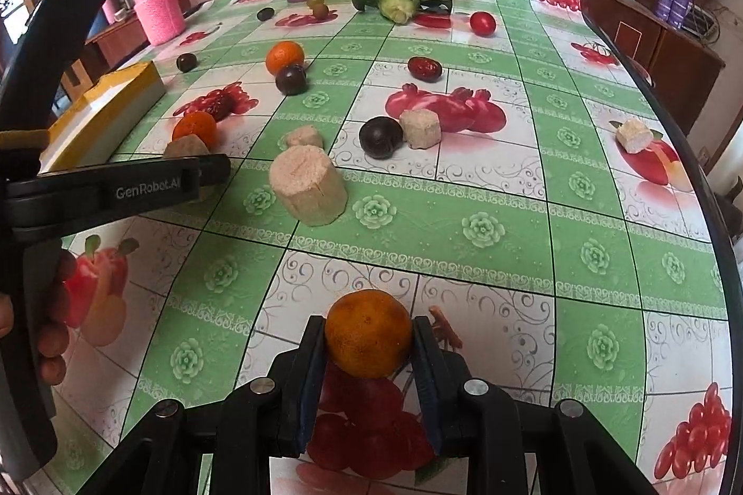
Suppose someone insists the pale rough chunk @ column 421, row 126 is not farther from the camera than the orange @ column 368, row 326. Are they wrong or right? Wrong.
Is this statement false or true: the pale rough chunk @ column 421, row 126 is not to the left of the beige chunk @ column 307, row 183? True.
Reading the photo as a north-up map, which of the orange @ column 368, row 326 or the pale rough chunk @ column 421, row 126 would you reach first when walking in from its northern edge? The pale rough chunk.
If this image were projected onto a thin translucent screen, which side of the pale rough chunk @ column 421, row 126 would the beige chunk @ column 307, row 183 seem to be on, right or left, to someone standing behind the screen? Right.
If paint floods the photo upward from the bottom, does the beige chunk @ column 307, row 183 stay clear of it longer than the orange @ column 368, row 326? Yes.
